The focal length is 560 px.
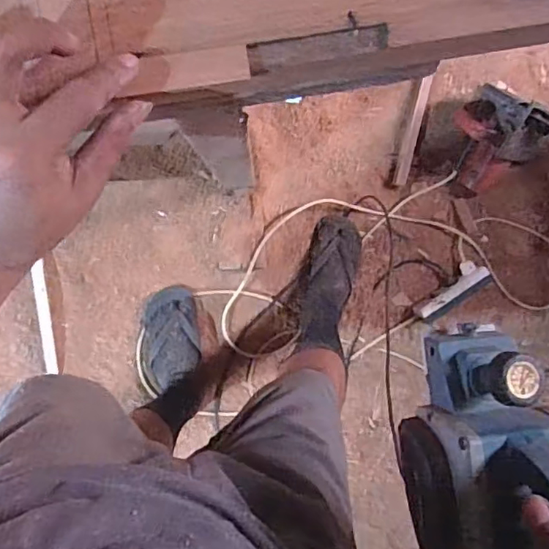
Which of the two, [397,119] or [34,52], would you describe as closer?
[34,52]

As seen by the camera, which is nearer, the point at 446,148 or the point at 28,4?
the point at 28,4

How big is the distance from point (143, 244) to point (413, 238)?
1.945ft

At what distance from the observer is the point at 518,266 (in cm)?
129.2

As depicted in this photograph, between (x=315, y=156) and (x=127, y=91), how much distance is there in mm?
861

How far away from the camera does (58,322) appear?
1.19 meters

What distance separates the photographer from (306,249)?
1.21 meters

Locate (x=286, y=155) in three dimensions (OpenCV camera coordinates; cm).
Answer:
(2.5, -24.5, 113.5)

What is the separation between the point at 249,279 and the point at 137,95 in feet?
2.85

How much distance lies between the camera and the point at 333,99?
1.13 meters

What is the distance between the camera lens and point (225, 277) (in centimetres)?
117.6

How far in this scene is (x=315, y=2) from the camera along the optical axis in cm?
34.1

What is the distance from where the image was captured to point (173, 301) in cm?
118.5

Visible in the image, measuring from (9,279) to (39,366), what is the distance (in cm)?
93.9

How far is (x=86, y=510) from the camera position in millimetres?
413

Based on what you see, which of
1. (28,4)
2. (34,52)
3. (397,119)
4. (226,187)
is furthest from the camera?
(397,119)

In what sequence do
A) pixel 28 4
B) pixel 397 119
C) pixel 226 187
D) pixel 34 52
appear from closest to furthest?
pixel 34 52 < pixel 28 4 < pixel 226 187 < pixel 397 119

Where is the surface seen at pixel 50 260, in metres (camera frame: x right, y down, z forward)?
(-0.451, -0.030, 1.143)

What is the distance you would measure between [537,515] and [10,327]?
1.11 metres

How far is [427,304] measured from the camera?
1.26 metres

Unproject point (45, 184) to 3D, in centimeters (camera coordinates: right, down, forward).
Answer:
(-12.6, -5.0, 31.1)

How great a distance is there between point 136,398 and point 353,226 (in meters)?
0.60

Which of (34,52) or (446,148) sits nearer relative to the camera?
(34,52)
